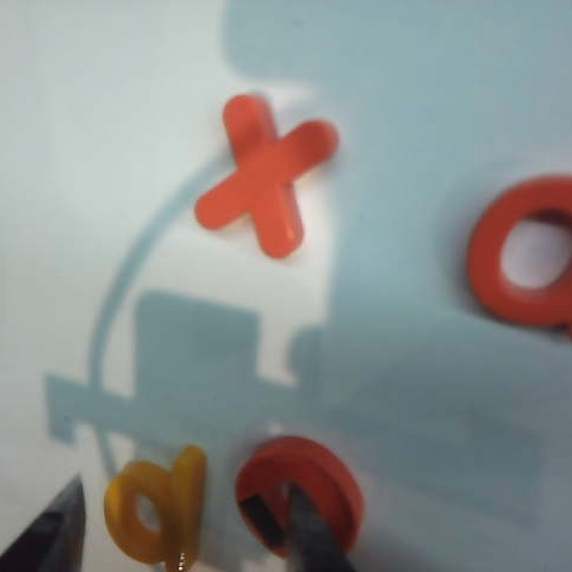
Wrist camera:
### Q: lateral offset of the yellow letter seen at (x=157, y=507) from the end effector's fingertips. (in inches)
0.3in left.

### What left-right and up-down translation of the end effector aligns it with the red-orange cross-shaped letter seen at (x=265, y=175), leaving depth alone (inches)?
0.5in right; 2.0in up.

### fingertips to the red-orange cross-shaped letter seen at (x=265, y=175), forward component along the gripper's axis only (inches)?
1.0in.

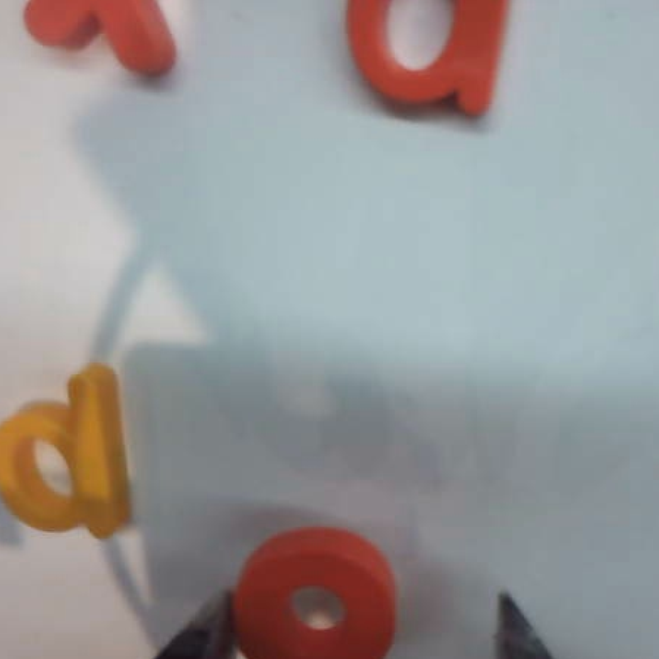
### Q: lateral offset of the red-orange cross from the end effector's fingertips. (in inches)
1.5in left.

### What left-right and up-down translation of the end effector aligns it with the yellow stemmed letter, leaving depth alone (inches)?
2.2in left; 0.2in up.

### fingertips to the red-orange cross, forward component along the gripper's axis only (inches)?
1.6in.

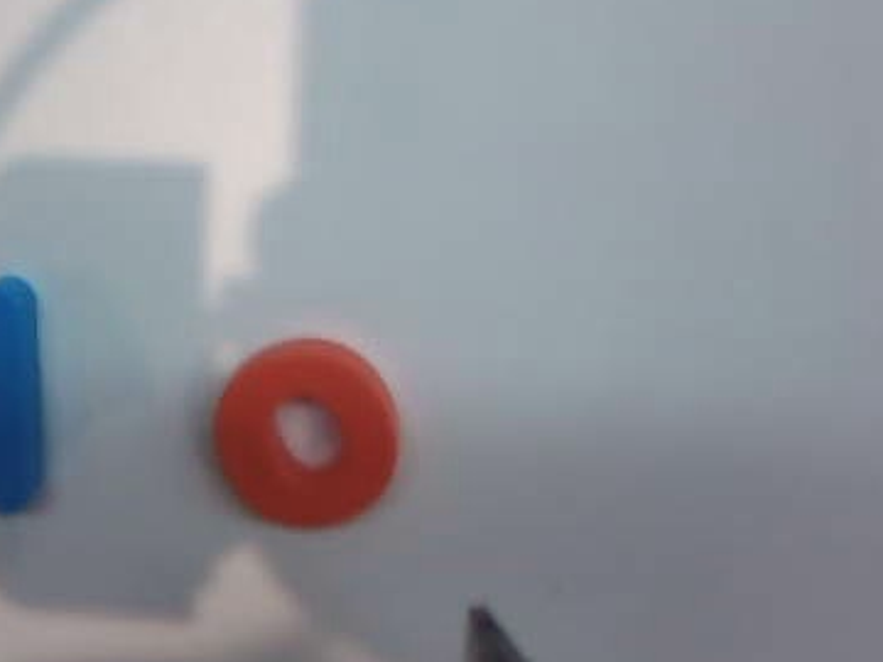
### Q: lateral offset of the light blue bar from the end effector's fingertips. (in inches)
1.3in left.

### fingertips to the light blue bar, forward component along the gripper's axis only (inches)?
2.1in.

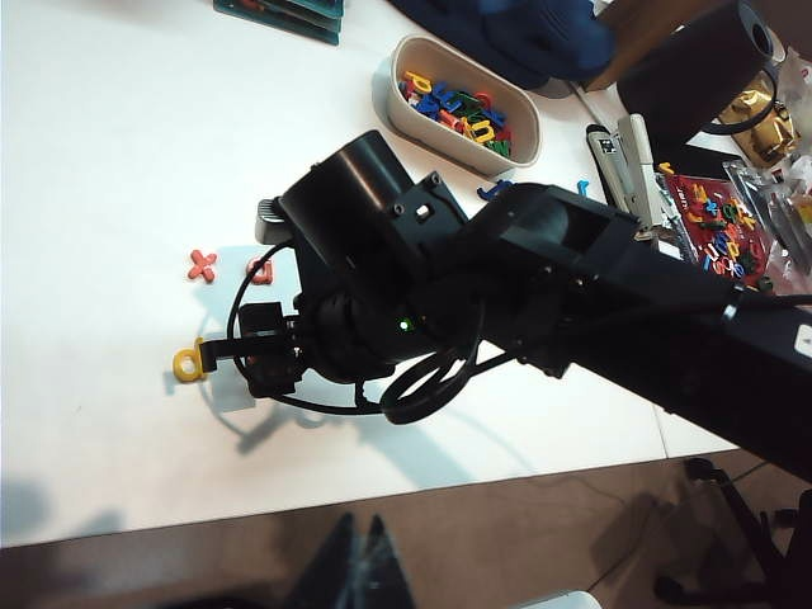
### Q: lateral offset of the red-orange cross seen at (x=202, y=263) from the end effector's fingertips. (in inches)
6.6in left.

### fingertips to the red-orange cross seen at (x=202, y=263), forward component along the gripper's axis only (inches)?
14.1in.

